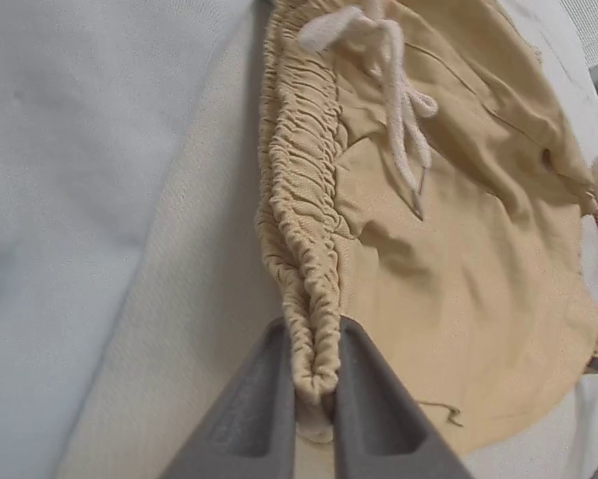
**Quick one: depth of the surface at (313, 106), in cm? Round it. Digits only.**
11

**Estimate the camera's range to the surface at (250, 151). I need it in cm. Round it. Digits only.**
14

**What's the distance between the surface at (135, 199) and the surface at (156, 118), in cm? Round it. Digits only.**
3

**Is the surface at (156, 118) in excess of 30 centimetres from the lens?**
no

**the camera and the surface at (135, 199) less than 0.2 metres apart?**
yes

